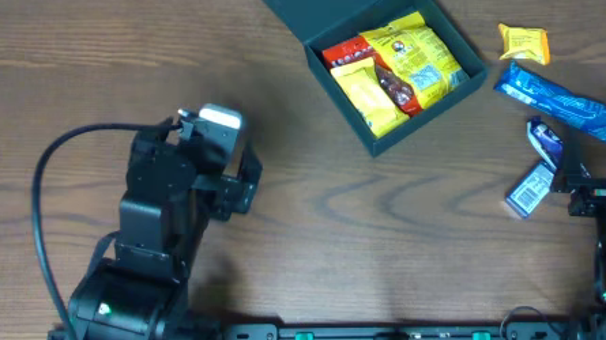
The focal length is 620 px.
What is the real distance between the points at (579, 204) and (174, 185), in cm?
44.1
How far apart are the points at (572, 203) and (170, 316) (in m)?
0.459
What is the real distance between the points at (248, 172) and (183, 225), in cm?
13.8
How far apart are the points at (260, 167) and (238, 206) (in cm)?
5.8
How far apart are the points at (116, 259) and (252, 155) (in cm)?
19.2
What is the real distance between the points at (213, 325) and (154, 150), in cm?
22.0
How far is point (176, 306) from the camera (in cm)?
53.5
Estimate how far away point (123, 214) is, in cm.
50.9
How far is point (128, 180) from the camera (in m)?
0.525
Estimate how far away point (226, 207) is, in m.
0.674
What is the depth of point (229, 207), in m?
0.674
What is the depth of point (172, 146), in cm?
65.0
